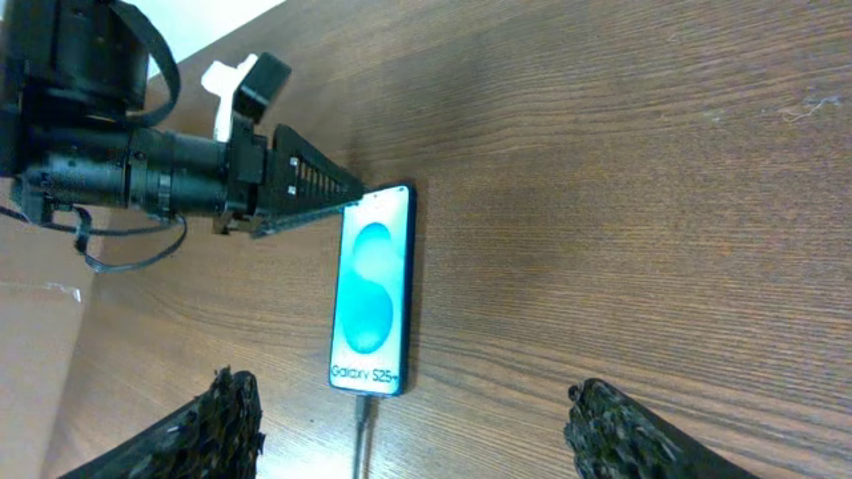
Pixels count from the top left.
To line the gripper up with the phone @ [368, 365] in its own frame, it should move 4.1 centimetres left and 14.6 centimetres down.
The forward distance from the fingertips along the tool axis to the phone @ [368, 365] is 17.9 centimetres.
